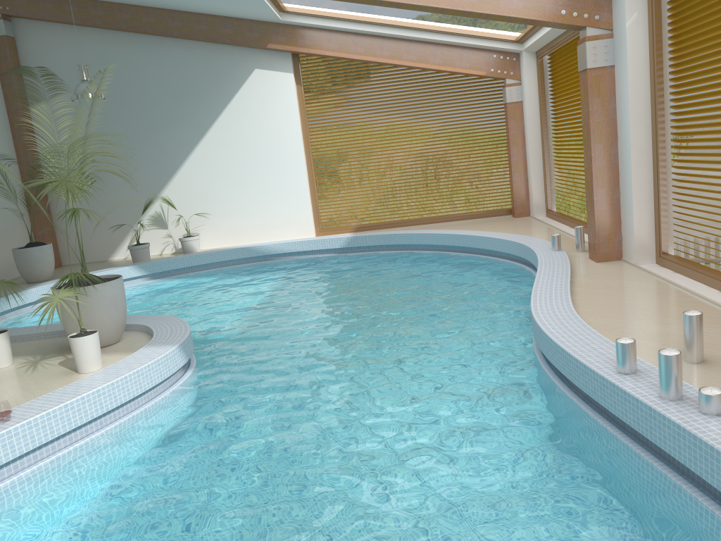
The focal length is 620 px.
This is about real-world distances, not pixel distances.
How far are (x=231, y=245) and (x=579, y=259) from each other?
7539 mm

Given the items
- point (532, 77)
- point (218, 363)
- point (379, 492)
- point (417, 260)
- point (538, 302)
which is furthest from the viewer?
point (532, 77)

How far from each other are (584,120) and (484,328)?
2864 mm

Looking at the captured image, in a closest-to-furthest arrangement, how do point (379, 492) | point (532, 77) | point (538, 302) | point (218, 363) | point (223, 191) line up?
point (379, 492) < point (538, 302) < point (218, 363) < point (532, 77) < point (223, 191)

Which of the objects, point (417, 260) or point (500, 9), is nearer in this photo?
point (500, 9)

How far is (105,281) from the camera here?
6.08 meters

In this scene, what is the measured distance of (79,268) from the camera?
12.5 metres

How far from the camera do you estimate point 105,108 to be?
41.1 ft

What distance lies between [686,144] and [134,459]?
47.4ft

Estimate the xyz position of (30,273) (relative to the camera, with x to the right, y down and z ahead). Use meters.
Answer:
(-5.85, 0.06, 11.07)

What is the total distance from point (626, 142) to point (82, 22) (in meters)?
10.2

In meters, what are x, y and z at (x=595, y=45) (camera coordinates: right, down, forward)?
(2.57, -2.46, 6.84)

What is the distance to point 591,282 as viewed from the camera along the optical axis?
642 centimetres

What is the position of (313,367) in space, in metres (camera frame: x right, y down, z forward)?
(-0.42, 0.87, 5.61)

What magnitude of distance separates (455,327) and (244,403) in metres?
2.36

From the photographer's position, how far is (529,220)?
1157 cm

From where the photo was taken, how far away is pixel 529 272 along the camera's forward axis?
332 inches

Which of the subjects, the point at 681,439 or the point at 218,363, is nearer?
the point at 681,439

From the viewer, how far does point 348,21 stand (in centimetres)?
1136

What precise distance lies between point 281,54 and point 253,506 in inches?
408

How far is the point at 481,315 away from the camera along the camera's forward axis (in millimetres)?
6637

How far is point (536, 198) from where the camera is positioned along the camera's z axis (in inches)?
464
